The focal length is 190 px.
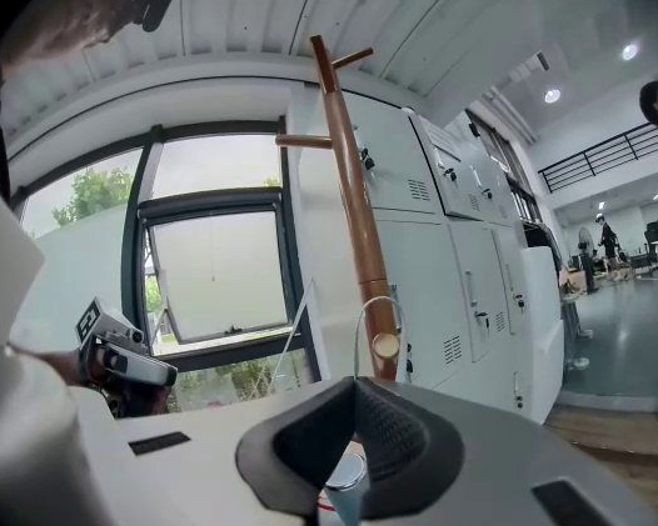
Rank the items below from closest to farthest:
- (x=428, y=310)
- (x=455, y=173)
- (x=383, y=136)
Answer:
(x=428, y=310), (x=383, y=136), (x=455, y=173)

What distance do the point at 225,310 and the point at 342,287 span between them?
107.0 cm

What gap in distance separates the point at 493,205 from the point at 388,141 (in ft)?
1.881

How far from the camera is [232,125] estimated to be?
1248mm

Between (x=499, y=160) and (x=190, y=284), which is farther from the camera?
(x=499, y=160)

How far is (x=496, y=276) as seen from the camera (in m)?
0.525

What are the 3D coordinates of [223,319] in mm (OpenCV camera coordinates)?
(-732, 369, 1194)

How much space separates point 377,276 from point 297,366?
3.757 feet

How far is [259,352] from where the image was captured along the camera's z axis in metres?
0.955

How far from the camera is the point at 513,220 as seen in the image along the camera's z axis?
75.8 centimetres

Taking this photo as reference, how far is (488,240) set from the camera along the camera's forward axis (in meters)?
0.554

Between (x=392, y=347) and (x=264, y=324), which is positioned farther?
(x=264, y=324)

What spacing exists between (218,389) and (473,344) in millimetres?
1358

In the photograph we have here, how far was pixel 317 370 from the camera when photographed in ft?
3.169

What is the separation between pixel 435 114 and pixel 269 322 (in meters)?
2.331

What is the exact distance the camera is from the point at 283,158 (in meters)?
1.189

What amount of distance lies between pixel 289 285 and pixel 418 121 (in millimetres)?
971

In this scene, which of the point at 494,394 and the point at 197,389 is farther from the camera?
the point at 197,389

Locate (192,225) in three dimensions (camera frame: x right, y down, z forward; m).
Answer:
(-0.842, -0.243, 1.053)

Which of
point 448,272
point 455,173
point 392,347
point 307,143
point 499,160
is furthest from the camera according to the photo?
point 499,160

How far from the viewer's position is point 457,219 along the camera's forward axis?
1.692ft

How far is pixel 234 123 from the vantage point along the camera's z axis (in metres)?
1.252

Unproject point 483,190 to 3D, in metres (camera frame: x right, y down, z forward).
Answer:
(0.652, -0.334, 0.642)
